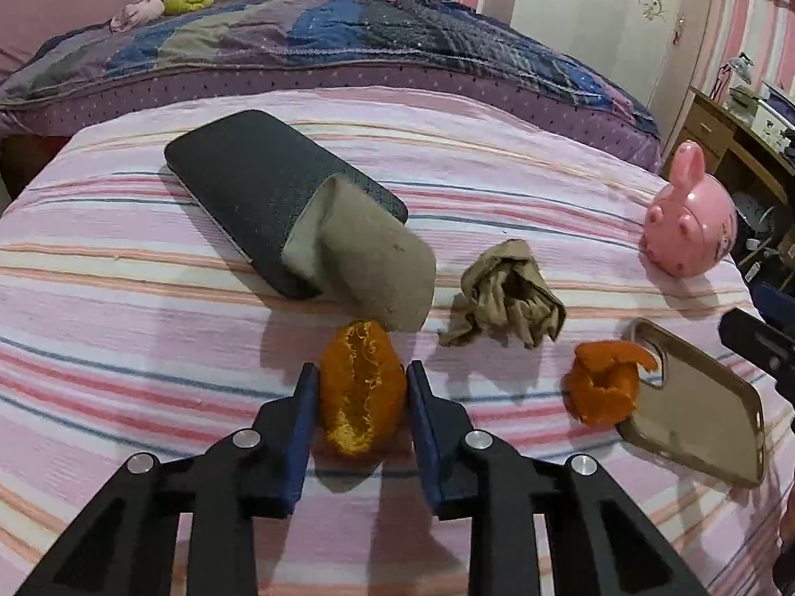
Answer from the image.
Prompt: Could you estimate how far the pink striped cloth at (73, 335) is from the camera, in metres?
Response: 0.122

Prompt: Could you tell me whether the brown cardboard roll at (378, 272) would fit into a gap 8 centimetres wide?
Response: yep

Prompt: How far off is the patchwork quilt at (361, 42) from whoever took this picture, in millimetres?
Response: 601

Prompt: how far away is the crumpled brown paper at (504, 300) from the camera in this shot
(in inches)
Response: 5.1

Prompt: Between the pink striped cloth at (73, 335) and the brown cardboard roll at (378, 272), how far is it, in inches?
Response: 5.5

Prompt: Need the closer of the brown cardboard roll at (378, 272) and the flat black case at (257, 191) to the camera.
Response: brown cardboard roll

